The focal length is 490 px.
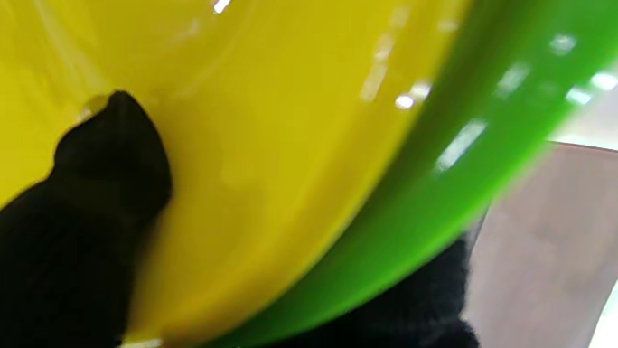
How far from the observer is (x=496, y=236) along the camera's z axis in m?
0.601

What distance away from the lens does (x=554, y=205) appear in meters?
0.617

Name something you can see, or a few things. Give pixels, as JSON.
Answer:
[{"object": "yellow bowl", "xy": [214, 70]}, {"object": "green bowl", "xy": [512, 70]}]

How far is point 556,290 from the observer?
0.650 meters

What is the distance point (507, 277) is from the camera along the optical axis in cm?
62.1

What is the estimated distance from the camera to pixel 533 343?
66.8cm

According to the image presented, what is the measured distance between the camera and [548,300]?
0.652 metres

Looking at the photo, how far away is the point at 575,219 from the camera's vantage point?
0.627 meters

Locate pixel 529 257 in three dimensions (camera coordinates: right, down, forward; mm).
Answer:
(253, 100, 623)

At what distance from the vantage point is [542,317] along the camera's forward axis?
0.658 meters

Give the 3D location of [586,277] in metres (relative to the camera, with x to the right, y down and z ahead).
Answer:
(0.333, 0.128, 0.656)
